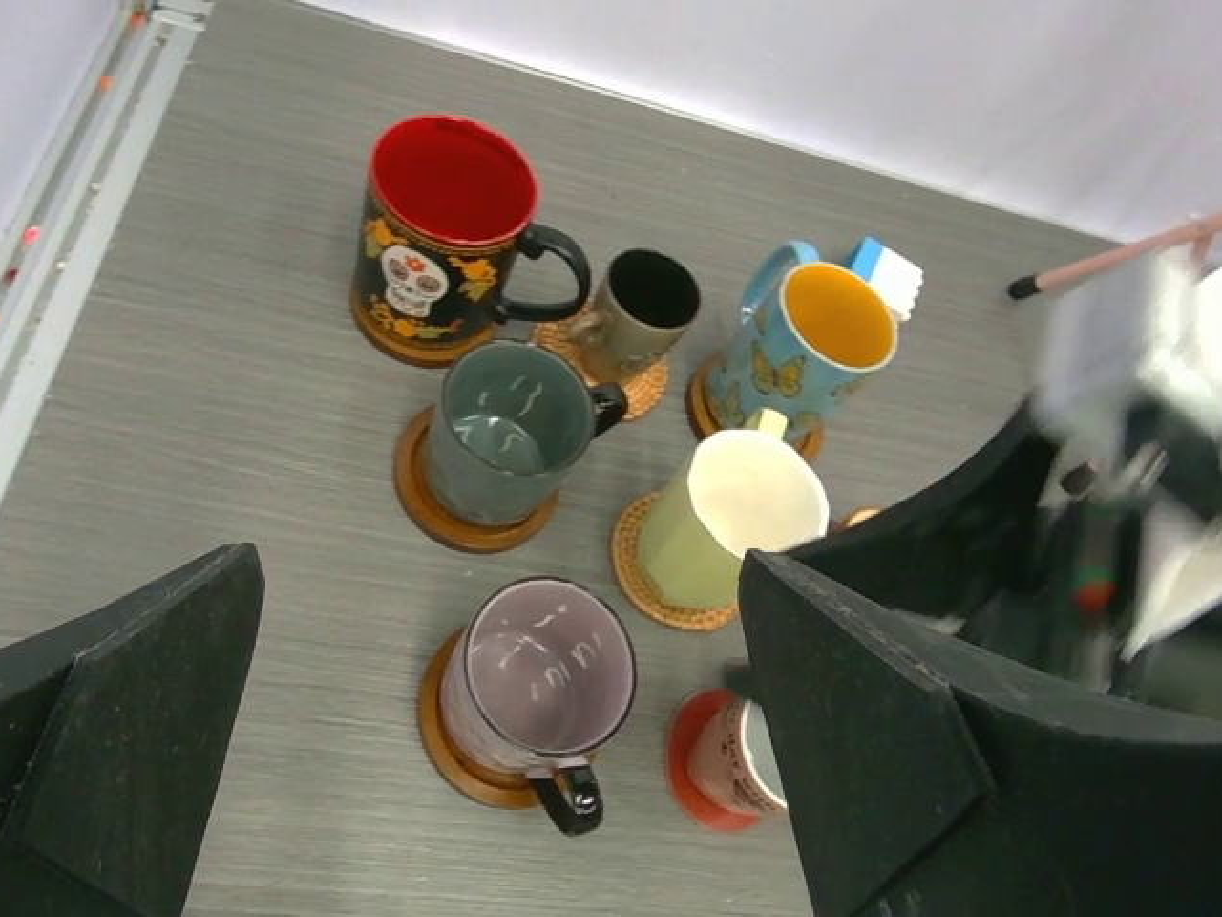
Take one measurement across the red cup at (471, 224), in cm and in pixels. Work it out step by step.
Actual size ≈ 12.5 cm
Opposite edges: (355, 269), (537, 199)
Size in pixels = √((537 − 355)² + (269 − 199)²) = 195 px
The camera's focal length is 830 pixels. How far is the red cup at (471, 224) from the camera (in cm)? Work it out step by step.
Distance = focal length × actual size ÷ size in pixels = 830 × 12.5 ÷ 195 = 53.2 cm
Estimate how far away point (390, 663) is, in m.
0.477
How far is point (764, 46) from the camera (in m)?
0.736
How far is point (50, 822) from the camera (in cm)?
8.2
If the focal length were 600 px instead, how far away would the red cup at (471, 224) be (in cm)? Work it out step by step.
Distance = focal length × actual size ÷ size in pixels = 600 × 12.5 ÷ 195 = 38.5 cm
